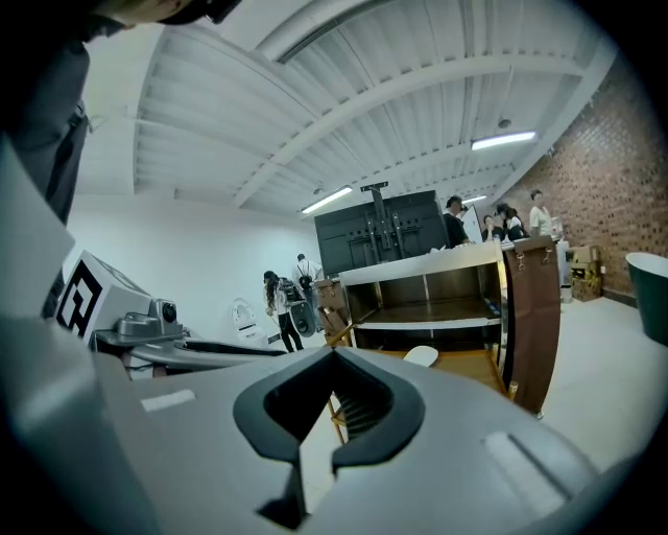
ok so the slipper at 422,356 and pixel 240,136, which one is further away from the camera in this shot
pixel 240,136

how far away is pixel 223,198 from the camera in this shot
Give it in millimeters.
2130 millimeters

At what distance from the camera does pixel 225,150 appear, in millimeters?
1365 millimeters

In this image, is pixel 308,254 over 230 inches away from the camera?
no

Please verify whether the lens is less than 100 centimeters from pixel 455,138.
no

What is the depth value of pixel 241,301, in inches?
80.8 inches

